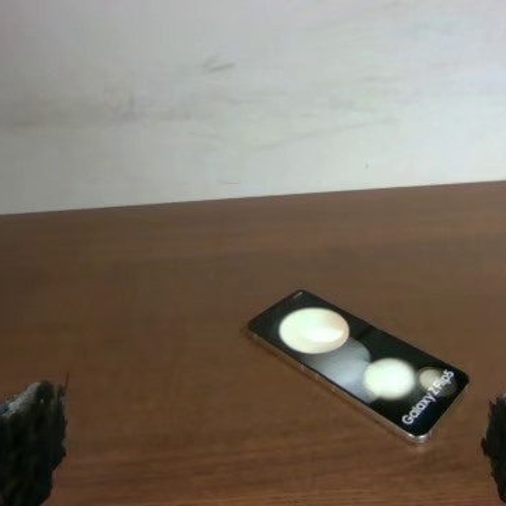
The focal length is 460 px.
Q: How much space is there between your fingertips and the phone at pixel (398, 381)? Measure in cm.
A: Roughly 24.3 cm
